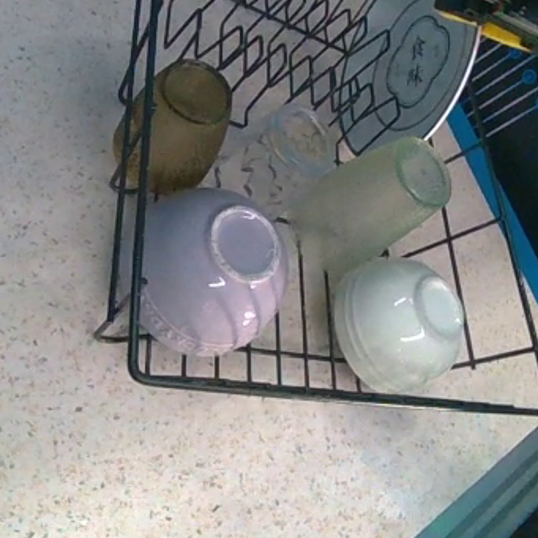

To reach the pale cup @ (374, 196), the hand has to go right.
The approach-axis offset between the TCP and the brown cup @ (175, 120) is 29.6 centimetres.
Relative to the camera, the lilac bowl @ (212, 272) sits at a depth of 36.3 centimetres.
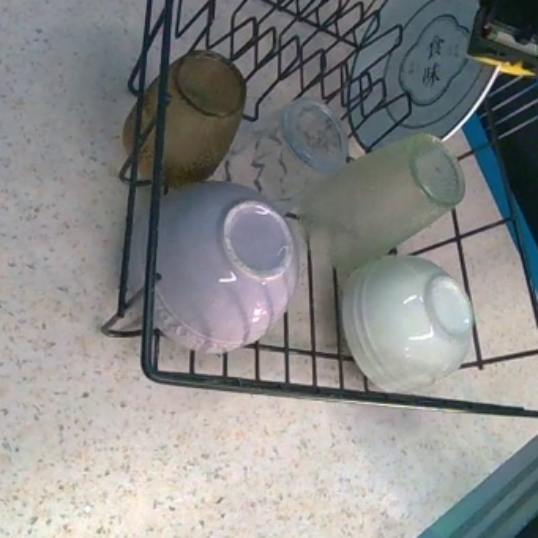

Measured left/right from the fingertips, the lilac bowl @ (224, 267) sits 4.0 centimetres left.
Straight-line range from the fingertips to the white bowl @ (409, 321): 37.1 centimetres.
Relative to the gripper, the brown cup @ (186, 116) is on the left.
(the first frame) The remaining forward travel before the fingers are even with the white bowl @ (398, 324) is 30.0 centimetres.
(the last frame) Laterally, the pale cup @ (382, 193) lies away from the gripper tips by 6.2 centimetres right.
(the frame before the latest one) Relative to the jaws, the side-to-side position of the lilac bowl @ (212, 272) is 4.8 centimetres left.
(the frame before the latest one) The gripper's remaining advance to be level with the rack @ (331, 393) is 19.4 centimetres.
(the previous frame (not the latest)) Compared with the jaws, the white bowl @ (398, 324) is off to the right.
